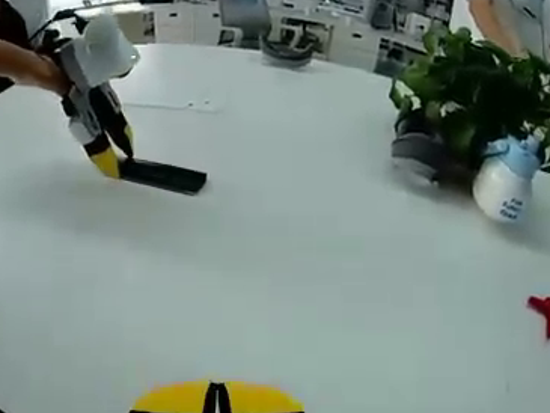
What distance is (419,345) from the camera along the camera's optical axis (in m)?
0.27

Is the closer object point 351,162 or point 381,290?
point 381,290

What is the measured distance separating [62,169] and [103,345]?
0.31 m

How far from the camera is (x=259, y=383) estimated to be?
22.8 centimetres

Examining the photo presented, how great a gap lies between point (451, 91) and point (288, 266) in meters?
0.43

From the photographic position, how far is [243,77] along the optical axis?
780 millimetres

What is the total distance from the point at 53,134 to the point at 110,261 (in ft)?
1.20

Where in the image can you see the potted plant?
(476, 94)

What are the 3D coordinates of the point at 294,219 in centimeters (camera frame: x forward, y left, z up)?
(38.4, -2.4, -1.5)

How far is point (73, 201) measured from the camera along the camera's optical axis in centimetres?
35.3

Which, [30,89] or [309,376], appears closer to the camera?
[309,376]

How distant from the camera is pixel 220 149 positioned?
0.48 metres

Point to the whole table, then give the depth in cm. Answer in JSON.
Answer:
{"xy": [341, 282], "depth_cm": 32.0}

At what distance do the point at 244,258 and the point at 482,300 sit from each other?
0.31 meters

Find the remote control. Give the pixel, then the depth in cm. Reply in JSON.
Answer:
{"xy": [161, 175], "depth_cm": 40.2}

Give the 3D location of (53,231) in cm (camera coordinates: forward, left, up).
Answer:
(30.9, 26.1, -2.5)

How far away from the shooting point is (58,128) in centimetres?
49.8

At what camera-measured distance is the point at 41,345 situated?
20.5 cm

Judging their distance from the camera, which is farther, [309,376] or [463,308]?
[463,308]

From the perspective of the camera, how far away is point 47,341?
210mm
